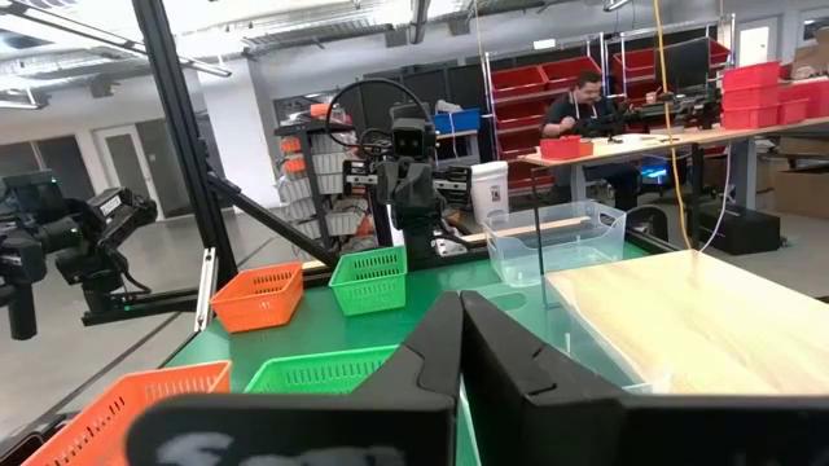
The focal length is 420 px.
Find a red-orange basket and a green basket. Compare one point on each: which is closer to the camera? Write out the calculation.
Red-orange basket: at (87, 444), depth ≈ 36.1 cm
Green basket: at (367, 284), depth ≈ 59.3 cm
Depths: 36.1 < 59.3
Answer: red-orange basket
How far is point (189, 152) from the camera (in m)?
0.705
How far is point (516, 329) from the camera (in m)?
0.080
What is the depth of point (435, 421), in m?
0.034
